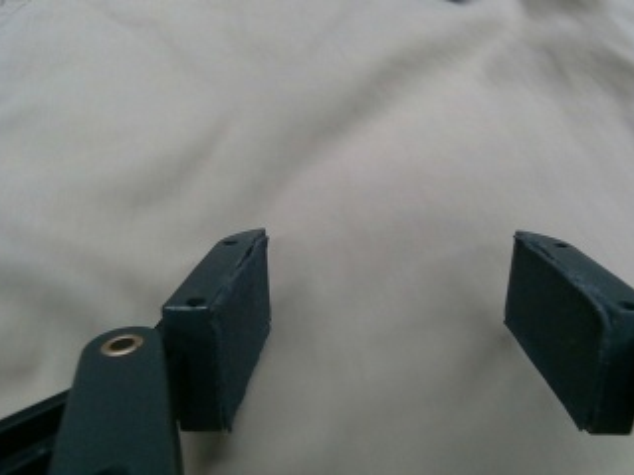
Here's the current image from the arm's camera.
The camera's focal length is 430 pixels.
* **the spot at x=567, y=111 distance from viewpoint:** 18.0 centimetres
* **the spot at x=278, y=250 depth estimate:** 16.0 centimetres
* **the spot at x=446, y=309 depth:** 14.2 centimetres
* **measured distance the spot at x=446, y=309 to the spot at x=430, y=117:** 8.5 centimetres
